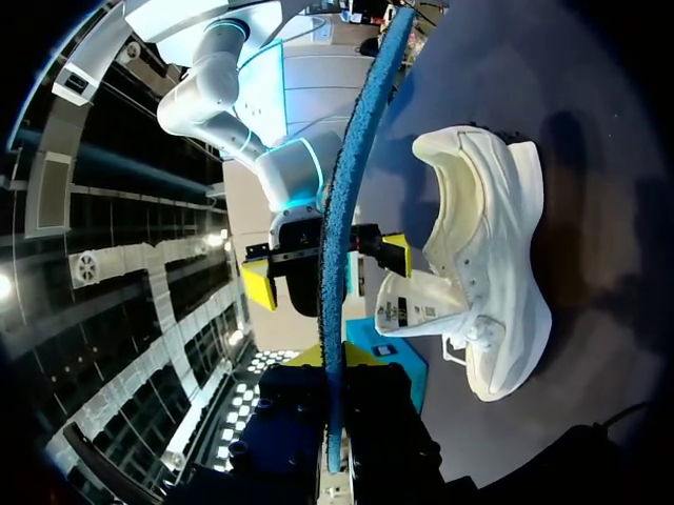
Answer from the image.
Need to know the nearer one: the blue strip at pixel <337, 233> or the spot at pixel <242, 363>.
Going with the blue strip at pixel <337, 233>.
Does the spot at pixel <200, 284> lie beyond 9.2 ft of the camera? True or false?
true
Check which of the spot at pixel <232, 81> and the spot at pixel <274, 256> is farther from the camera.
Looks like the spot at pixel <232, 81>.
How far from the camera would you say the spot at pixel <173, 197> is? Report lengths in feet.
Somewhere near 14.4 ft.
Depth estimate for the spot at pixel <225, 103>, please. Report lengths in feet.
Somewhere near 1.0 ft.
Could you estimate how far the spot at pixel <268, 348> is from the camera? Report lengths in feet.
8.7 ft from the camera.
